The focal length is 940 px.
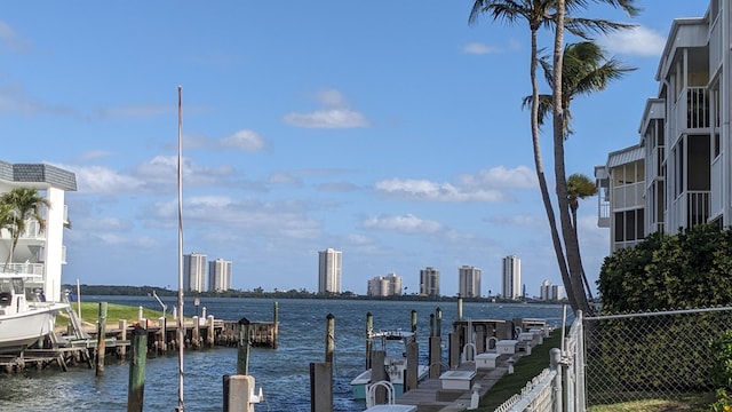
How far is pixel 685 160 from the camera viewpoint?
80.1 feet

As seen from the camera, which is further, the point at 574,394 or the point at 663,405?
the point at 663,405

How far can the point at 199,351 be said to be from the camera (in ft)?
187

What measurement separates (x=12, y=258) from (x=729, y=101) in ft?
141

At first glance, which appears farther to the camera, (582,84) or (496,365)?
(582,84)

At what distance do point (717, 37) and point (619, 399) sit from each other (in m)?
10.3

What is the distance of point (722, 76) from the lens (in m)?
20.3

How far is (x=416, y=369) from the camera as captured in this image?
91.8ft

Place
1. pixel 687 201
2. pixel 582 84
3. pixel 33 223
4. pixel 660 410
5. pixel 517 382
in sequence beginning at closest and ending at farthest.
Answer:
pixel 660 410 < pixel 517 382 < pixel 687 201 < pixel 582 84 < pixel 33 223

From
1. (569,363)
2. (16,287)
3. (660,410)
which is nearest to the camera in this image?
(569,363)

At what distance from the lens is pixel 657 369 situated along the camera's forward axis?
15.2m

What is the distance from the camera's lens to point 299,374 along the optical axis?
4494cm

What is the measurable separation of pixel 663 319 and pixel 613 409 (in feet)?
7.12

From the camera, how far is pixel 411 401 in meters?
19.4

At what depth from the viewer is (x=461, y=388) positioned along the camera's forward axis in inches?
784

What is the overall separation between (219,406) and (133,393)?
10801 mm

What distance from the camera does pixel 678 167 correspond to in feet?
85.2

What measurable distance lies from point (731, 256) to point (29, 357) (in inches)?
1268

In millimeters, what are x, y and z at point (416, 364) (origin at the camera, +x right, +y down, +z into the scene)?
(1514, 4712, 28016)

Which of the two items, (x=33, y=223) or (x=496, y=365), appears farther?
(x=33, y=223)

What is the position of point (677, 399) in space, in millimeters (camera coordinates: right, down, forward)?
(4744, 2951, 14336)

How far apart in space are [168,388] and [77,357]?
721cm

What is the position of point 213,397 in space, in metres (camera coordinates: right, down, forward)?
(-5.81, 7.29, 35.84)
